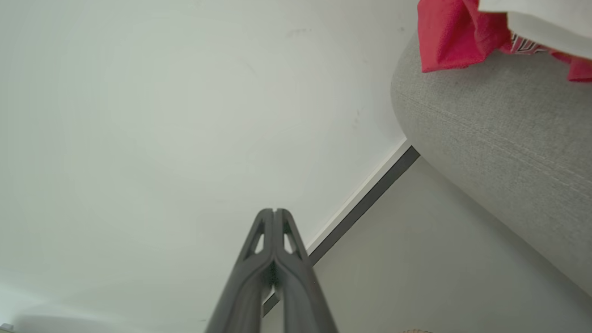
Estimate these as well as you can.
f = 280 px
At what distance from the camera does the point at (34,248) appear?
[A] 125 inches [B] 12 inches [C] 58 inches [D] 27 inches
[D]
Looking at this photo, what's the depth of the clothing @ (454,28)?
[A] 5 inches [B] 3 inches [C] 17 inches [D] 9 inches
[D]
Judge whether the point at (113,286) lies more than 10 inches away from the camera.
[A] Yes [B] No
[A]
